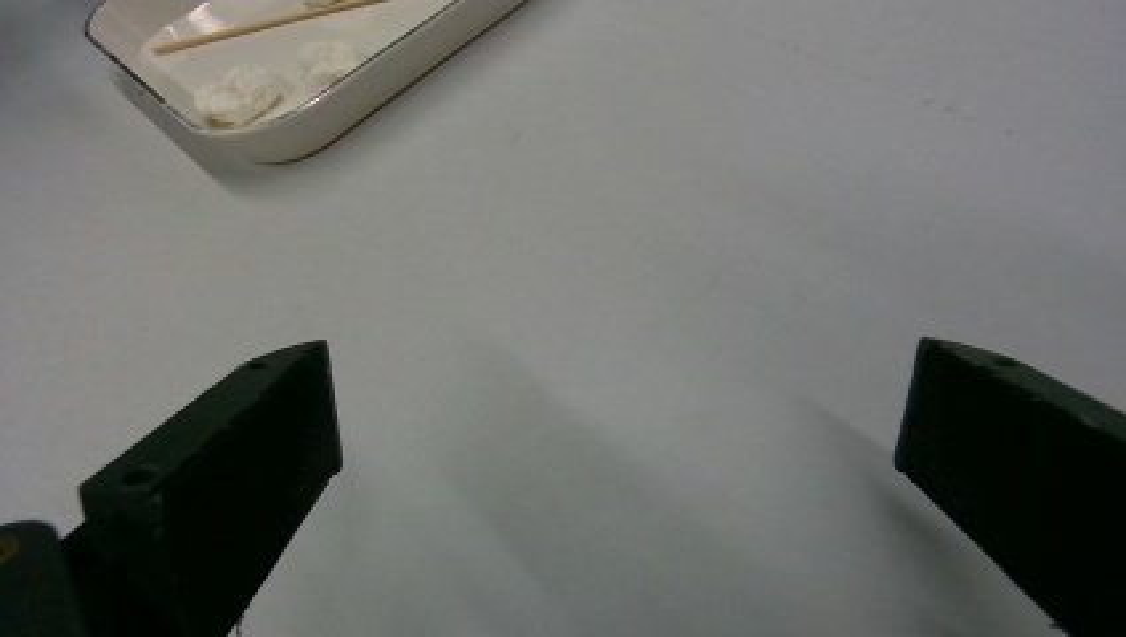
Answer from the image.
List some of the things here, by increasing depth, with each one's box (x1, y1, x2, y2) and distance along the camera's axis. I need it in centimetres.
1. white enamel tray: [85, 0, 523, 162], 17.7 cm
2. white cotton ball: [297, 42, 361, 93], 18.9 cm
3. white cotton ball: [194, 66, 284, 125], 19.2 cm

